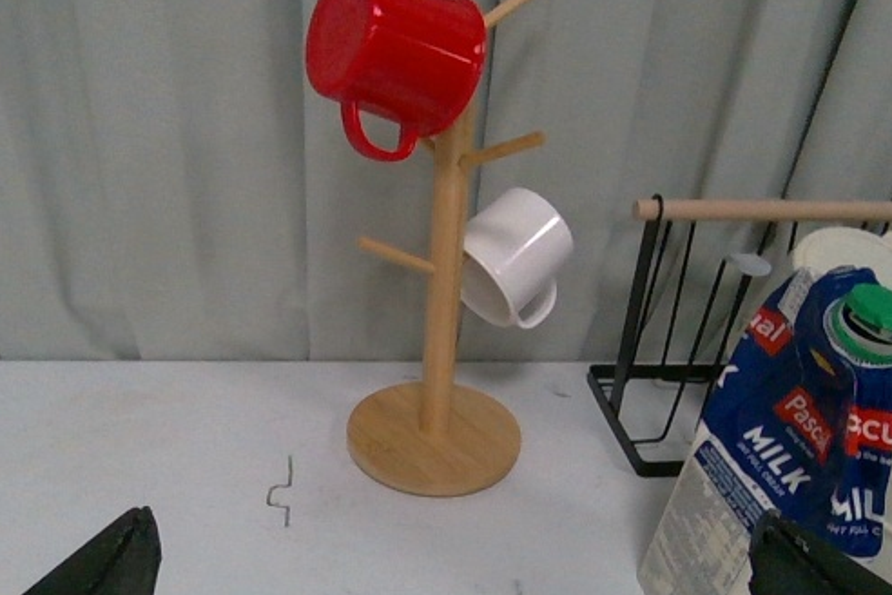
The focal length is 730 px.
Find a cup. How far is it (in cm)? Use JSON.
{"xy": [517, 242], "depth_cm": 45.3}
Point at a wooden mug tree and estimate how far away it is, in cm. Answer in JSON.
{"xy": [434, 438], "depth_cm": 50.7}
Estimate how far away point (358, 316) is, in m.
0.581
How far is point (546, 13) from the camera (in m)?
0.443
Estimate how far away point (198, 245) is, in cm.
53.4
